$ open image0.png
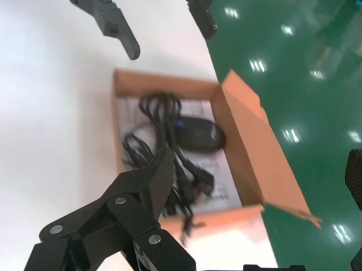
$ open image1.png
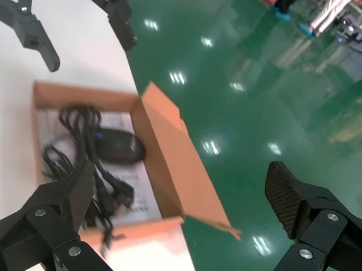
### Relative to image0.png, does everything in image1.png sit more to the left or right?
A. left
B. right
A

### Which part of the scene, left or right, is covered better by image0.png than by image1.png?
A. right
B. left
B

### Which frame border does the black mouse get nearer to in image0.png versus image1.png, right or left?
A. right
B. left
A

